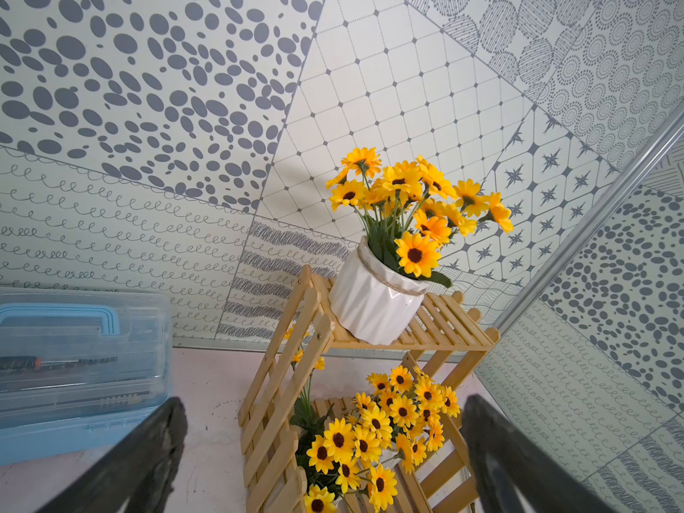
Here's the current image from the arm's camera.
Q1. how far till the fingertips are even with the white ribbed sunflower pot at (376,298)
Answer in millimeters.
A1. Around 167 mm forward.

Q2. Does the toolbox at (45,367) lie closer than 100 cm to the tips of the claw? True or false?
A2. True.

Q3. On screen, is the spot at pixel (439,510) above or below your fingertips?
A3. In the 2D image, the spot at pixel (439,510) is below the fingertips.

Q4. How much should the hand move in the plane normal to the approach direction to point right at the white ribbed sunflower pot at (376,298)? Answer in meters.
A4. Go 0.051 m right and 0.077 m down.

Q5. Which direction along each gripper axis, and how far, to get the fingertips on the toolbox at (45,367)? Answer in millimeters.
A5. Move 320 mm left, 174 mm down and 175 mm forward.

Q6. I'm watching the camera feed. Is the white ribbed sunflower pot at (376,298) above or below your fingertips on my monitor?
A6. In the camera image, the white ribbed sunflower pot at (376,298) is above the fingertips.

